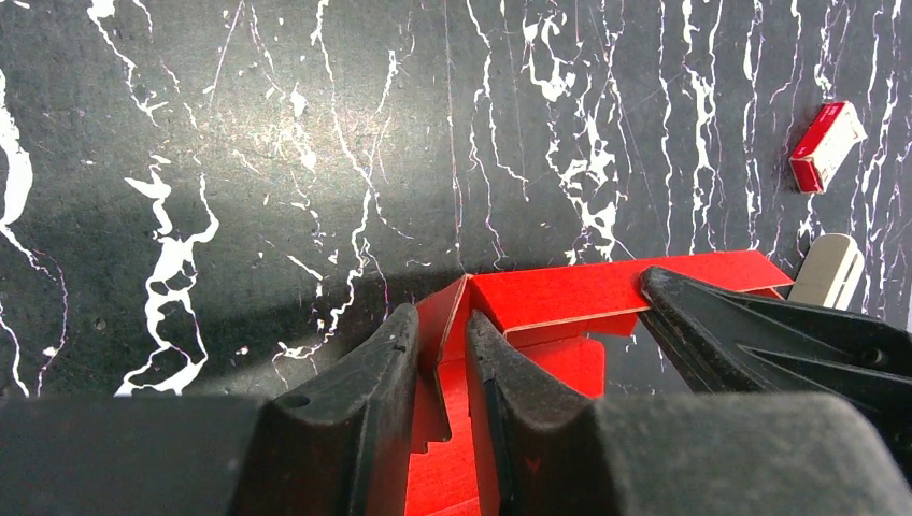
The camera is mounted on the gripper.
How far do I need to slide sideways to line up with the box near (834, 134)?
Options: 310 millimetres to the left | 310 millimetres to the right
Answer: 310 millimetres to the right
How far ahead along the tool axis is the box from the TCP?
Options: 474 millimetres | 230 millimetres
Answer: 230 millimetres
